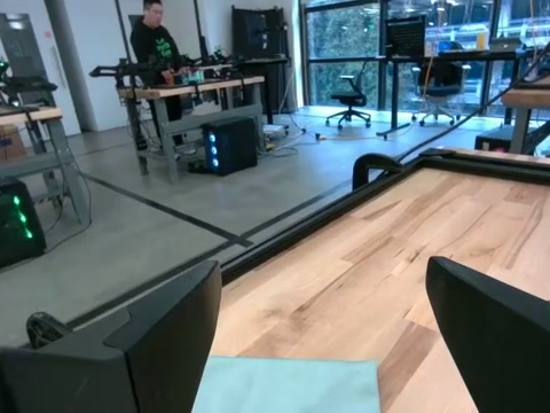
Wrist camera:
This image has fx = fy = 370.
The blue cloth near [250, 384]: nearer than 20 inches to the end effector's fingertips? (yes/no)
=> yes
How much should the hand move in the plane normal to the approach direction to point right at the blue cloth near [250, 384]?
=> 1.6 inches left, 7.0 inches down
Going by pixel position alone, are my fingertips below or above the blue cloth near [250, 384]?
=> above
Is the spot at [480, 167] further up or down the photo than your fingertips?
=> up
